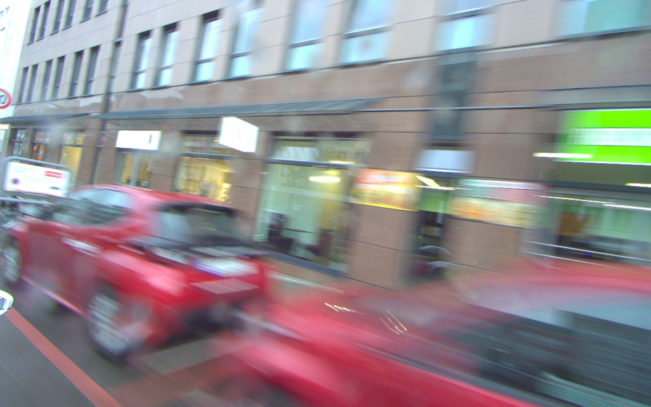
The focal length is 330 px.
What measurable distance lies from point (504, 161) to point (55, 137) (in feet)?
58.7

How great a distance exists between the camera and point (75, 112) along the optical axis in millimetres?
13929

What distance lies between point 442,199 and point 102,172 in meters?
12.6

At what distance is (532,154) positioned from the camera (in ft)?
15.7

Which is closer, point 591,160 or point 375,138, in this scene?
point 591,160

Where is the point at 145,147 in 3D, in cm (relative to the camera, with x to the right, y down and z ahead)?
(-580, -202, 1069)

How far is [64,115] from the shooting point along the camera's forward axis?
1365 centimetres

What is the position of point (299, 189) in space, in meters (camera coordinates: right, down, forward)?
(-0.74, -0.61, 9.03)

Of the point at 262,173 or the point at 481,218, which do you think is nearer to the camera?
the point at 481,218

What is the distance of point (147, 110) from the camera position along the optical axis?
423 inches

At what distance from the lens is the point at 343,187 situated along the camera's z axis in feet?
38.0

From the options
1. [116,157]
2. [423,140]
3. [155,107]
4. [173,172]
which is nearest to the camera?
[423,140]

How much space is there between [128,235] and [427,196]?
460 inches

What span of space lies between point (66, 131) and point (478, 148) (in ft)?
55.1

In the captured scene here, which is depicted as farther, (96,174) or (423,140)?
(96,174)

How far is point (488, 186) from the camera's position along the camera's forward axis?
5.05 metres

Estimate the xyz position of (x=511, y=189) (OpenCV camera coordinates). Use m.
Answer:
(2.70, -0.33, 4.89)

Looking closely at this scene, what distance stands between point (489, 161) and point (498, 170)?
0.19m

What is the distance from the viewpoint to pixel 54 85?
15893 mm

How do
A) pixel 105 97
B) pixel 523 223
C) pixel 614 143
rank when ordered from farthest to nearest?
1. pixel 105 97
2. pixel 523 223
3. pixel 614 143

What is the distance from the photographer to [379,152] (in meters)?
6.08

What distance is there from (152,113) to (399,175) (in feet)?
24.4

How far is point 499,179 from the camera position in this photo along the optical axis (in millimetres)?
4971
